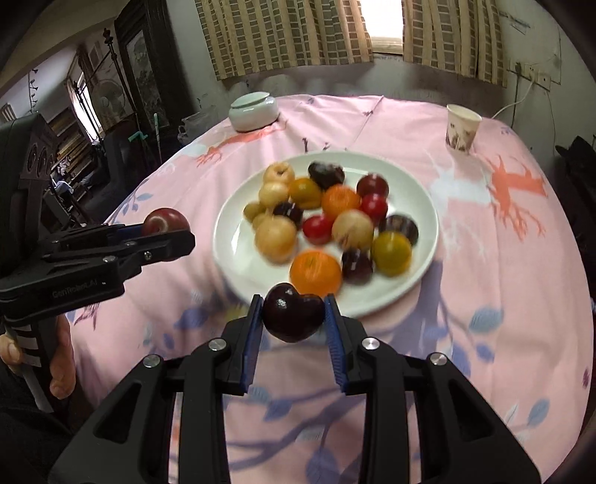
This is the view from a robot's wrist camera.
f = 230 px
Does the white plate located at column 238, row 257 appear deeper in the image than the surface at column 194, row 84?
Nope.

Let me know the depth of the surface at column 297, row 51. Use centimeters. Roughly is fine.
80 centimeters.

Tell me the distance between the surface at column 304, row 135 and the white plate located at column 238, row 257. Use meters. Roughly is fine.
0.31 meters.

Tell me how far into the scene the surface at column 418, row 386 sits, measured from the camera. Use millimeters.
60 millimeters.

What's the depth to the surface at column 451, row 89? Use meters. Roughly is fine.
0.68 meters.

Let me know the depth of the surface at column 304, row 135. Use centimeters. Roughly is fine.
44 centimeters.

